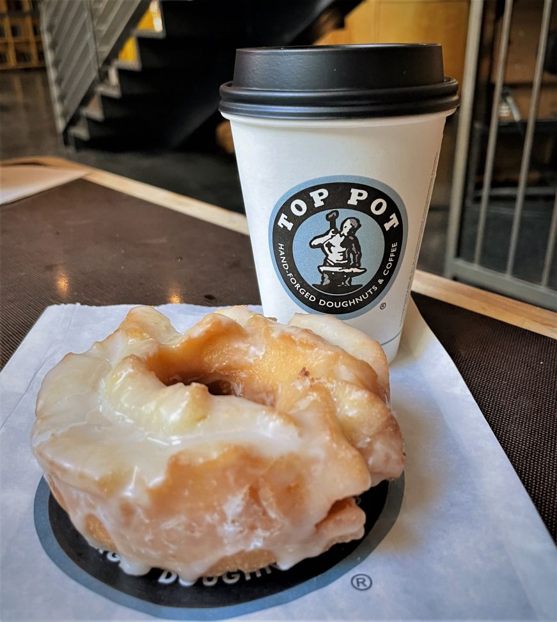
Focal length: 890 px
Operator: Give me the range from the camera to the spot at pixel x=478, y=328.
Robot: 41.3 centimeters
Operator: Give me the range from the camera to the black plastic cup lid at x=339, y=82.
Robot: 31.1 centimeters
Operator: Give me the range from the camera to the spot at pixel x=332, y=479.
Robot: 26.1 centimeters
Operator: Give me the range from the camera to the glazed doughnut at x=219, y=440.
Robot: 26.4 centimeters
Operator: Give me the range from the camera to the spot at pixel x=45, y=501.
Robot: 30.0 centimeters
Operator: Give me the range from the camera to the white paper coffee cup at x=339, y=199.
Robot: 33.1 centimeters
